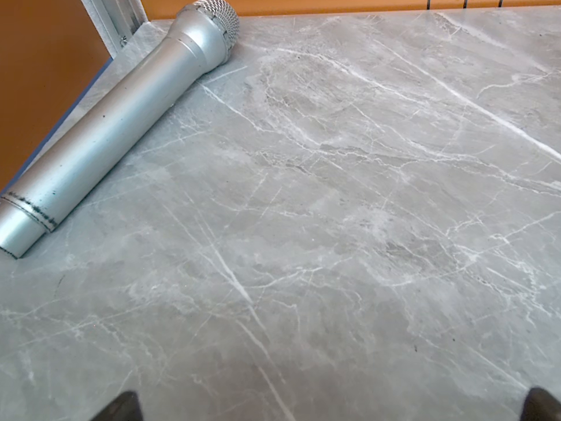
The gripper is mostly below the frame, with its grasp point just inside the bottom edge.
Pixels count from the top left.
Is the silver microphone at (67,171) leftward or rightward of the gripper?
Should be left.
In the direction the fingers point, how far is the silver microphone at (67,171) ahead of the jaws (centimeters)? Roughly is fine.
Around 15cm to go.
